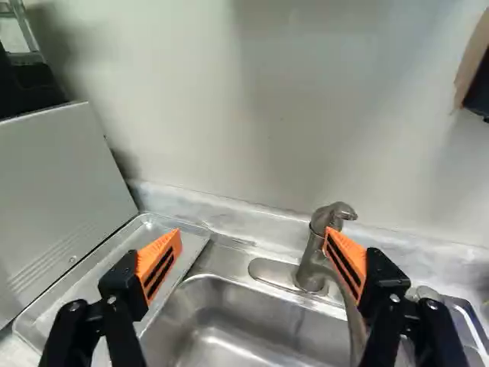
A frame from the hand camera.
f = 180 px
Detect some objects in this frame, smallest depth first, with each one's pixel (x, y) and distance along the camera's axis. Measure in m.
1. metal faucet: [313, 271]; 0.309 m
2. metal tray: [95, 293]; 0.365 m
3. stainless steel sink: [219, 315]; 0.453 m

